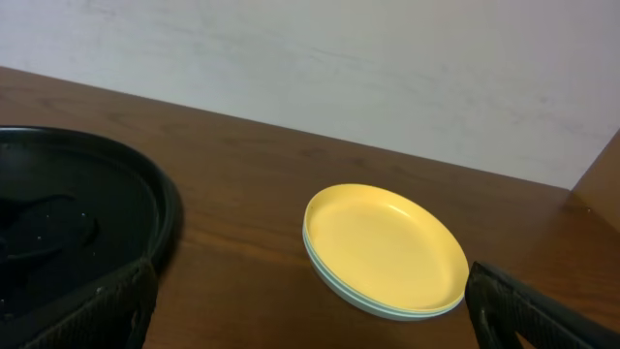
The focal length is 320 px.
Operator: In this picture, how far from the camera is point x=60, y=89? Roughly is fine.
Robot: ~0.56 m
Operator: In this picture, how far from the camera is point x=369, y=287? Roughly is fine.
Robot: ~0.31 m
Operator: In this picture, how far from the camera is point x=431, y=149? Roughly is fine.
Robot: ~0.62 m
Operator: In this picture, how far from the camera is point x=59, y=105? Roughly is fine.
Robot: ~0.51 m
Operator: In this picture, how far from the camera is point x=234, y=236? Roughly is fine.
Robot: ~0.34 m
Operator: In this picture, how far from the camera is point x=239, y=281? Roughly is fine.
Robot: ~0.29 m
